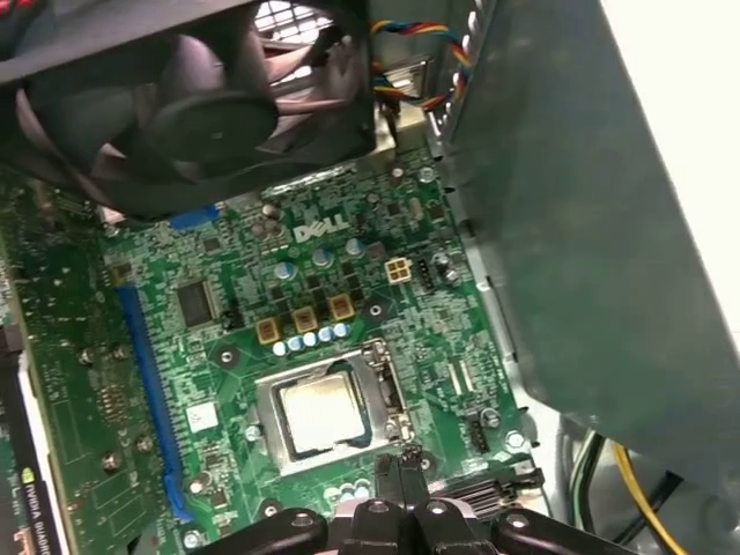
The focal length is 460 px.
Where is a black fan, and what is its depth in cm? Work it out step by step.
Pixel: (174, 121)
Edges: (52, 164), (366, 58)
Size in the image = sqrt((366 - 52)^2 + (164 - 58)^2) = 331 px
True size ≈ 9.1 cm
Depth = focal length * true size / size in the image = 460 * 9.1 / 331 = 12.6 cm
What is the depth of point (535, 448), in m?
0.221
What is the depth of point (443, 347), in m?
0.218
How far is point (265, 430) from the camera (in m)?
0.216
